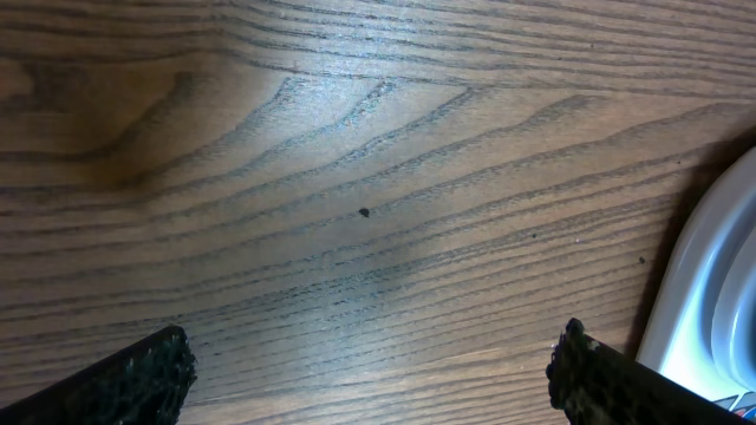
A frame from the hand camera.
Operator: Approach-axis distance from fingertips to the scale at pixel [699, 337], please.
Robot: 81 millimeters
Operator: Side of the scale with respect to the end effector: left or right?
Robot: Right
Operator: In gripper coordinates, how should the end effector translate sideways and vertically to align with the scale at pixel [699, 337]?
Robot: Right 169 millimeters, then down 74 millimeters
